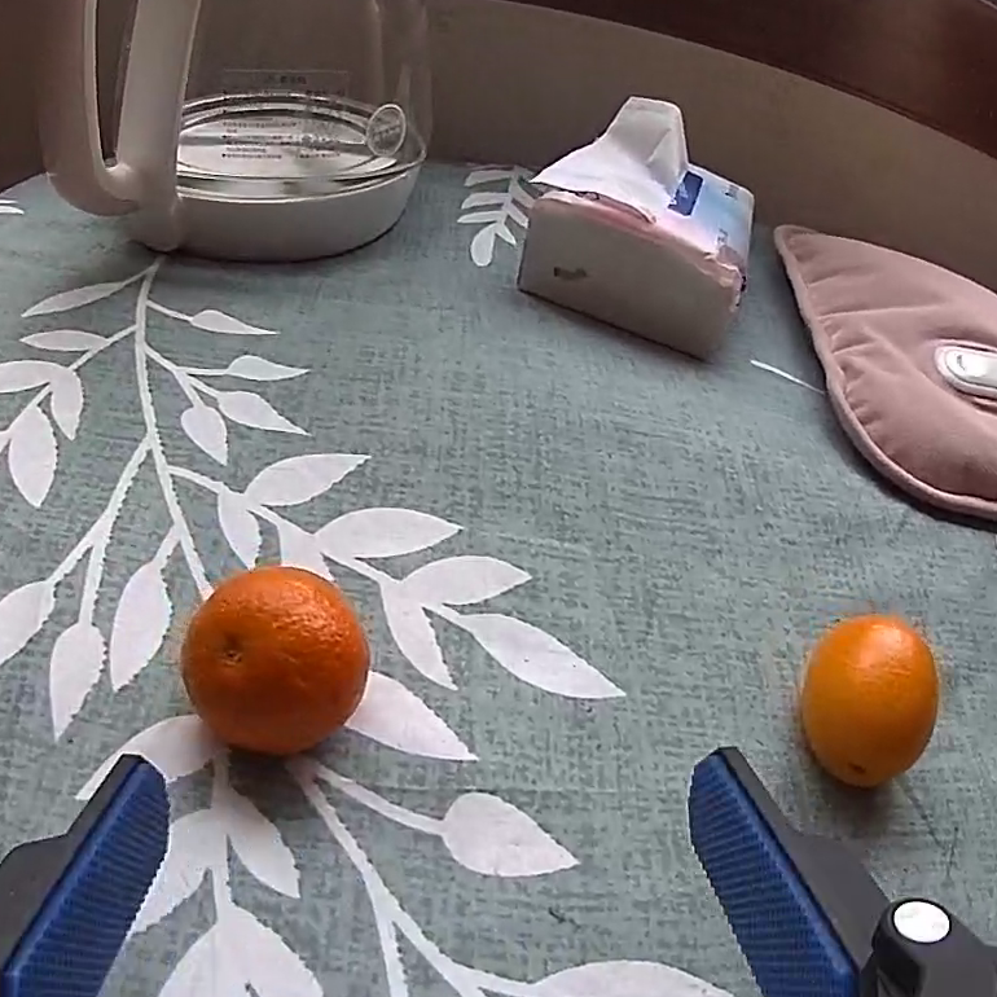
Q: narrower than 8 centimetres, the rounder orange near [275, 659]?
A: yes
Q: what depth is the rounder orange near [275, 659] at
Roughly is fine.
A: 15 centimetres
Q: What's nearer the camera in this picture, the oval orange near [870, 697] or the tissue pack near [636, 238]?
A: the oval orange
